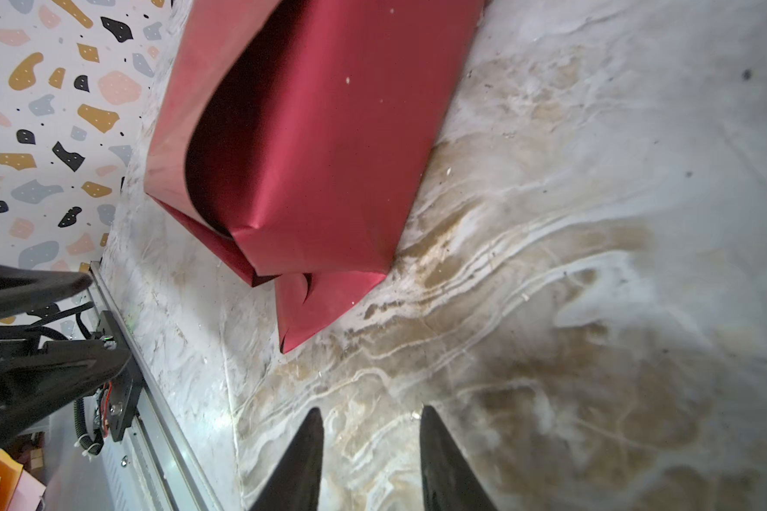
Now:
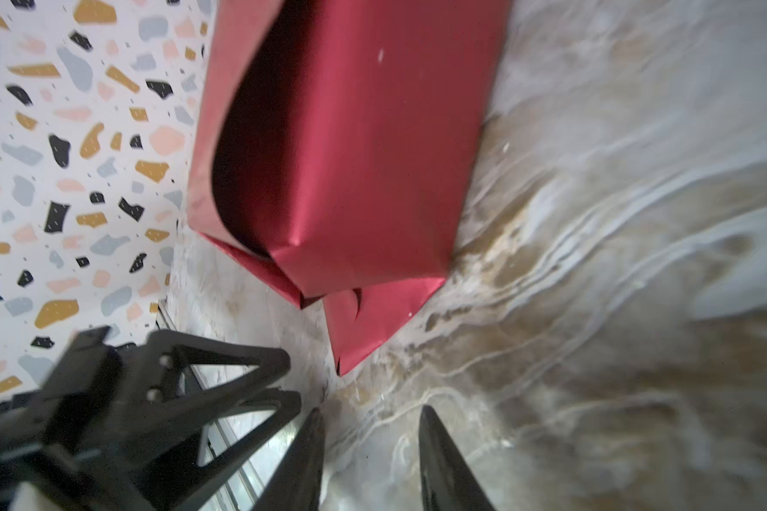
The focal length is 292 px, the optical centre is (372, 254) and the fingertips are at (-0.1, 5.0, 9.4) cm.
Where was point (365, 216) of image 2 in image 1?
[320, 211]
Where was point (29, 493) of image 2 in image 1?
out of view
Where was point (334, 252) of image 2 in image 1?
[290, 238]
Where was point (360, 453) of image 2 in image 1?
[293, 423]
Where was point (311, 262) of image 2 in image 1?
[267, 245]
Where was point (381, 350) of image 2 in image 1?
[323, 332]
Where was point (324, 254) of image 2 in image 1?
[281, 239]
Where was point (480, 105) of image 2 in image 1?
[433, 130]
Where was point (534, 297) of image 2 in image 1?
[453, 298]
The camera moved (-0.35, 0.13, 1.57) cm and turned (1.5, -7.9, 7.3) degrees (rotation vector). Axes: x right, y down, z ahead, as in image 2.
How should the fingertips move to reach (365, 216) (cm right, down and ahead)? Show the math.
Match in image 1: (320, 211)
Lens distortion: small
Corrected for the turn = (320, 211) rotated by (-1.5, 7.9, -7.3) degrees = (356, 224)
Disparity in x = 356 - 365 = -9 px, too small to triangulate
Depth ~ 8.5 cm
Right of the camera = (x - centre x) * depth / focal length = (365 - 372) * 8.5 / 292 = -0.2 cm
Down from the camera = (y - centre y) * depth / focal length = (216 - 254) * 8.5 / 292 = -1.1 cm
From the fingertips = (right, down, depth) - fingertips = (-0.2, -1.1, 8.5) - (-0.1, 5.0, 9.4) = (-0.1, -6.1, -0.9) cm
Between the fingers? no
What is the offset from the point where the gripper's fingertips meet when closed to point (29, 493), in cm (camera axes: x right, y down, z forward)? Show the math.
Match in image 1: out of view, so can't triangulate
Depth ~ 11.6 cm
Right of the camera ~ -13.7 cm
Down from the camera ~ 8.9 cm
From the fingertips = (right, down, depth) - fingertips = (-13.7, 8.9, 11.6) - (-0.1, 5.0, 9.4) = (-13.6, 3.9, 2.2) cm
Between the fingers? no
